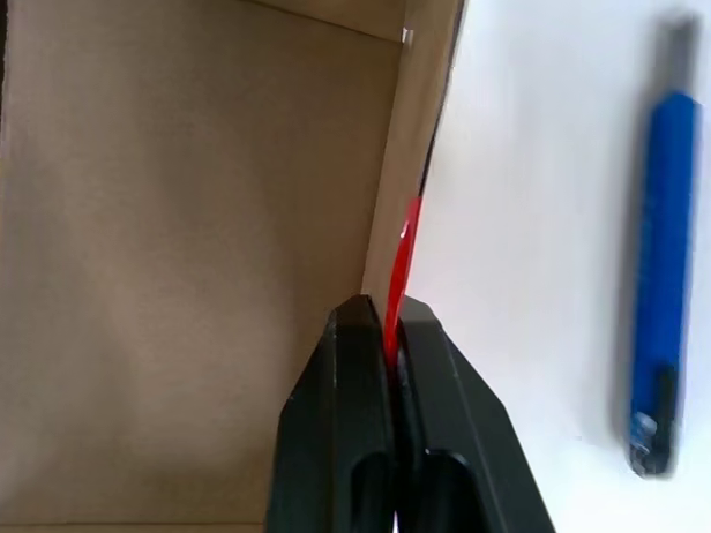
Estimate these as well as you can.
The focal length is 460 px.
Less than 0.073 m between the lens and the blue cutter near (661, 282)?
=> no
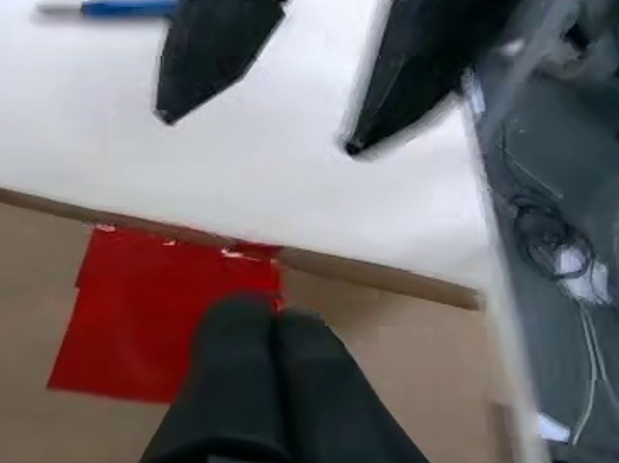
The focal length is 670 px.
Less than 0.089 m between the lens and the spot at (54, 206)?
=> no
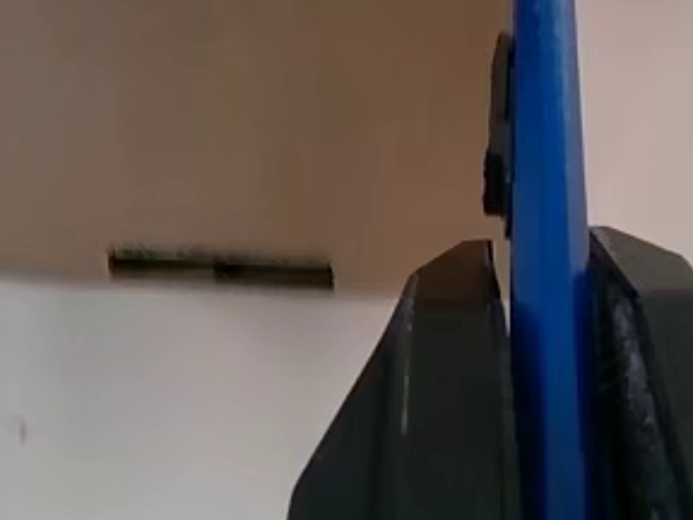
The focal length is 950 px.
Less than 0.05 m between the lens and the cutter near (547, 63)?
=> no
